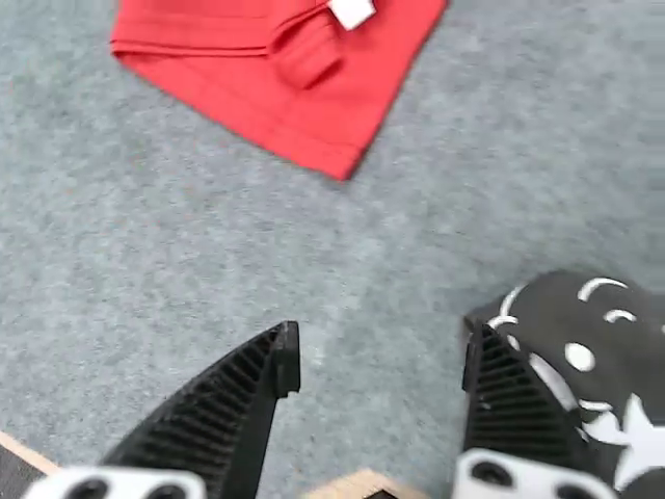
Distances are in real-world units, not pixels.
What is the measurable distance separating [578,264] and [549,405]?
165 mm

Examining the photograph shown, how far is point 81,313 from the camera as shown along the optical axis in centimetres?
25.8

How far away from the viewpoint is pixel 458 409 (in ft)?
0.782

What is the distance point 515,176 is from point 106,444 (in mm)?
257

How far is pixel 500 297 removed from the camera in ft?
0.759

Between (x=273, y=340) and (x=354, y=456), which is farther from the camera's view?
(x=354, y=456)

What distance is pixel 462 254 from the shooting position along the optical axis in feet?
0.779

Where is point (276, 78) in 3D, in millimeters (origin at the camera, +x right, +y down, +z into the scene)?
(-23, -85, 242)

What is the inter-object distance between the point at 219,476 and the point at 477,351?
64 mm

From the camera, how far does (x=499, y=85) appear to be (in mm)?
235

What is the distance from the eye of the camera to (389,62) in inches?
9.30

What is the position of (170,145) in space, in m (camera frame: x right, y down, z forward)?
(-0.080, -0.053, 0.252)

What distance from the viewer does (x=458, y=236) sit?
238 millimetres

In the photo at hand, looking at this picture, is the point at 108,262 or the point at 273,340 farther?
the point at 108,262

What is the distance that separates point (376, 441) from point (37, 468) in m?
0.187

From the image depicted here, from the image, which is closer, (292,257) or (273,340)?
(273,340)

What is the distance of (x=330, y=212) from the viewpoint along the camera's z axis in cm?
24.4

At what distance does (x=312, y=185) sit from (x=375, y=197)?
33 mm

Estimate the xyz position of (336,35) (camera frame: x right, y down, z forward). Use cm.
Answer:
(0.7, -10.3, 23.5)

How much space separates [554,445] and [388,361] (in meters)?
0.162

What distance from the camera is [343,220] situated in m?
0.243
